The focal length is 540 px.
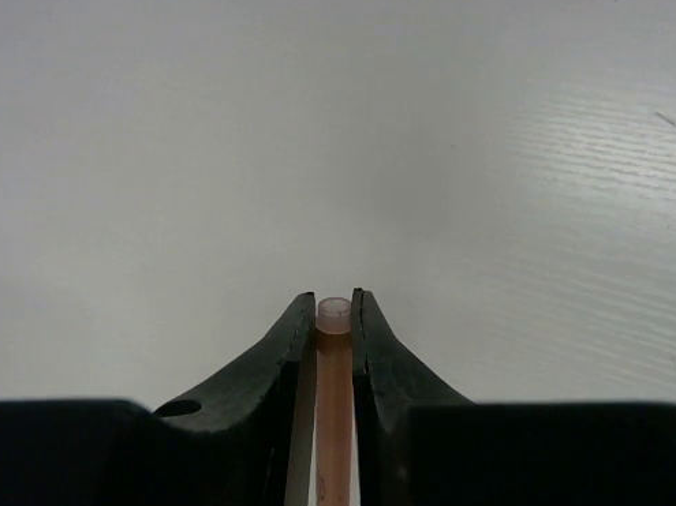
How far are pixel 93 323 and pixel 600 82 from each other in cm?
30.0

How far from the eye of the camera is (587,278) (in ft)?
0.79

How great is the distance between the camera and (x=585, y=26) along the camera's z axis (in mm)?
240

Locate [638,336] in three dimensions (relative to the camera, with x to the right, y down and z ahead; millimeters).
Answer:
(133, 37, 234)

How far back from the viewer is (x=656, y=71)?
23.1cm

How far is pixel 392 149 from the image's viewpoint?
267 mm

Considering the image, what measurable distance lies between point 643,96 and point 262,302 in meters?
0.21

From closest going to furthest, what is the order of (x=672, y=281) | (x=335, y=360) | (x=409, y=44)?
(x=335, y=360) < (x=672, y=281) < (x=409, y=44)

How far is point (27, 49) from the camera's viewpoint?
33.7 centimetres

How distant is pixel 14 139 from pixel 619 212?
349 millimetres

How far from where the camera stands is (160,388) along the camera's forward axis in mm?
307

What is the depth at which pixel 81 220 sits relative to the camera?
324 mm

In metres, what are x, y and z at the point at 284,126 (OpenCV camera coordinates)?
(-0.028, -0.067, 0.285)

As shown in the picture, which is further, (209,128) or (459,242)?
(209,128)

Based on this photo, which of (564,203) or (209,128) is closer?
(564,203)

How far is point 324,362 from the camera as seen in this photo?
14.7cm

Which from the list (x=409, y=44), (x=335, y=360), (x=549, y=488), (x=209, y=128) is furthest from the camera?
(x=209, y=128)

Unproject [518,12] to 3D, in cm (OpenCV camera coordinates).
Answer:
(8.6, -11.4, 24.9)

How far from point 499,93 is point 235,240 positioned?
0.506 feet

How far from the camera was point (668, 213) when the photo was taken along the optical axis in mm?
230

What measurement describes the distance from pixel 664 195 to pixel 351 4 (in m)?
0.18

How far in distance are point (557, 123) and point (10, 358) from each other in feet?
1.12
